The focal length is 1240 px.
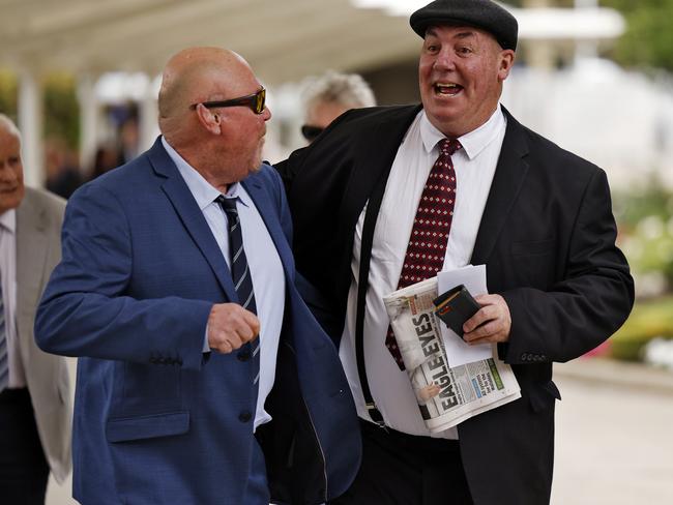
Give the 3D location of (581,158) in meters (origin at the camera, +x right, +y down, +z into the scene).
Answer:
(0.72, -0.27, 3.63)

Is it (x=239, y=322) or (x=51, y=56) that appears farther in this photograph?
(x=51, y=56)

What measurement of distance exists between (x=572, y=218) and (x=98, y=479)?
4.95 ft

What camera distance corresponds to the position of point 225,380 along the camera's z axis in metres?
3.19

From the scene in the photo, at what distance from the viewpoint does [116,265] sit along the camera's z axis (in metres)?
3.04

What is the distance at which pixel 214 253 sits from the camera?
317cm

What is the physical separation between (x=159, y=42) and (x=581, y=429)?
11542mm

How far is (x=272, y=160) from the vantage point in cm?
1190

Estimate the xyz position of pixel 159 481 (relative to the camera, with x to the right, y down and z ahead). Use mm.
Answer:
(-450, 584, 3152)

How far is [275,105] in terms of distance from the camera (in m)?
29.3

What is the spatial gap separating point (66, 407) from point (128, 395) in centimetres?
153

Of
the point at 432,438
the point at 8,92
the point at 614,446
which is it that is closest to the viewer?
the point at 432,438

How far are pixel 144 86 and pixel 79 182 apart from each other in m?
6.62

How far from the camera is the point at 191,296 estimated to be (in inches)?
123

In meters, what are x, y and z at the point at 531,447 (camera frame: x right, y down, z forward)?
(0.58, 0.58, 3.66)

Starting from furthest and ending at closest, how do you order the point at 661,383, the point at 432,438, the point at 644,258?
the point at 644,258, the point at 661,383, the point at 432,438

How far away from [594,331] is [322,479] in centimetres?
89

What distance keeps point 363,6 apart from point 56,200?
1222 centimetres

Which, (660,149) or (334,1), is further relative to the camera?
(660,149)

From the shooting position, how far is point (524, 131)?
3764mm

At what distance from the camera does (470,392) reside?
351cm

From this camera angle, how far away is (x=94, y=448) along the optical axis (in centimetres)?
317

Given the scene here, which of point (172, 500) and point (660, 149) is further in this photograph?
point (660, 149)
